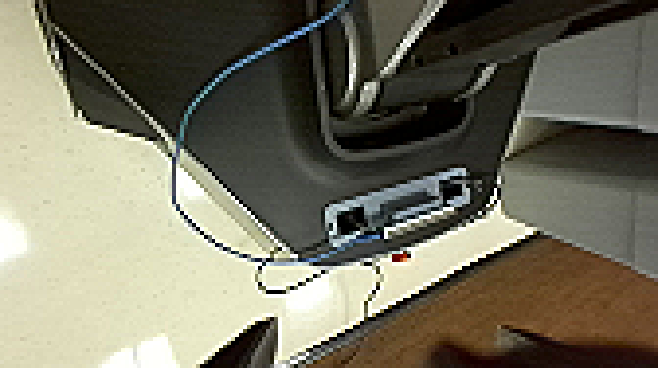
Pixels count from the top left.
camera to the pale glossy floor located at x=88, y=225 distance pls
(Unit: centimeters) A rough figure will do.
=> About 62 cm.
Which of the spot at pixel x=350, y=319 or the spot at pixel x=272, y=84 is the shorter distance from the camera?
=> The spot at pixel x=272, y=84.
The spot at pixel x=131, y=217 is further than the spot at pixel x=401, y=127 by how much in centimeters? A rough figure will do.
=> About 16 cm.
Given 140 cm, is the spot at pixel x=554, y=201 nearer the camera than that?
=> Yes.
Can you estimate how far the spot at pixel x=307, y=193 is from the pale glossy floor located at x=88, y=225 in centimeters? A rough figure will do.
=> About 46 cm.
